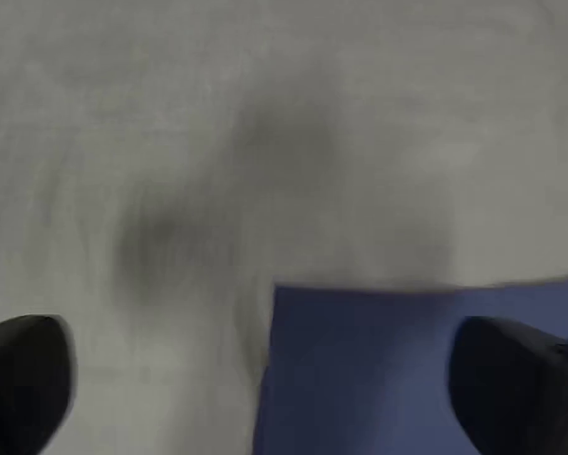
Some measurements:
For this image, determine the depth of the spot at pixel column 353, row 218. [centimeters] It's roughly 16.6 centimeters from the lens.
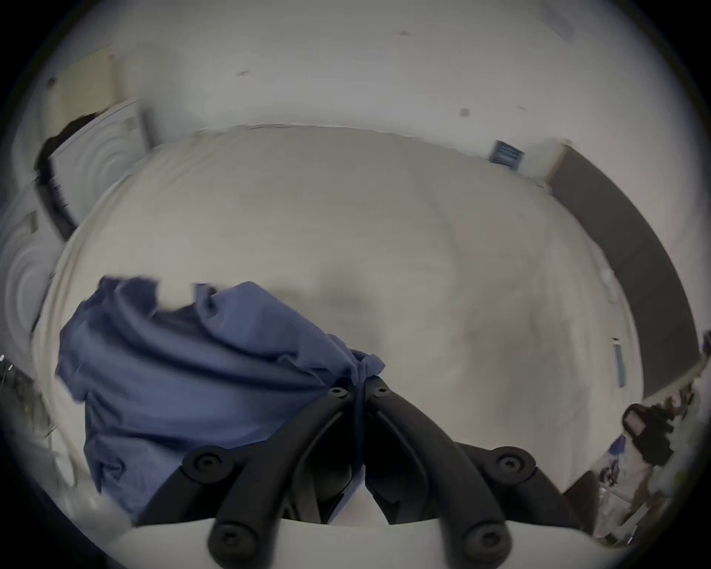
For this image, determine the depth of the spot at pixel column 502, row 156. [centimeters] It's roughly 76.1 centimeters from the lens.
